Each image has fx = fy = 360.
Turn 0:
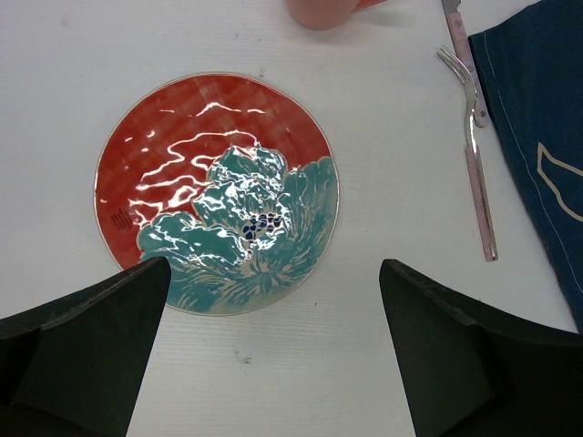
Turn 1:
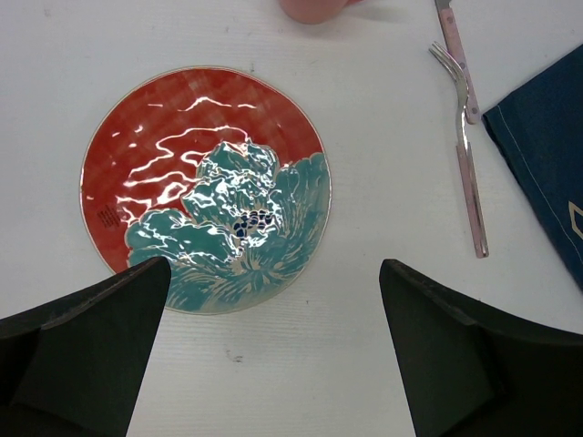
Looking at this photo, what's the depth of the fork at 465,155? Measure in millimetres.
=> Around 351 mm
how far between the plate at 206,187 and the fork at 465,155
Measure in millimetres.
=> Around 255 mm
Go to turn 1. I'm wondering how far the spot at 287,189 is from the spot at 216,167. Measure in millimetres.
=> Around 68 mm
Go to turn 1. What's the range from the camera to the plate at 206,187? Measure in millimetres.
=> Around 323 mm
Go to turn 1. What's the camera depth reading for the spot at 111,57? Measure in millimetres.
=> Around 323 mm
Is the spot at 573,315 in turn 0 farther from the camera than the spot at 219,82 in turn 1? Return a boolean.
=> True
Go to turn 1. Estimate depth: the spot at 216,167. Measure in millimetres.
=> Around 323 mm
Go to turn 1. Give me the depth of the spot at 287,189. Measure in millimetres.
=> Around 325 mm
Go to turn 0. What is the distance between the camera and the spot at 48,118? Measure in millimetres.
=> Around 330 mm
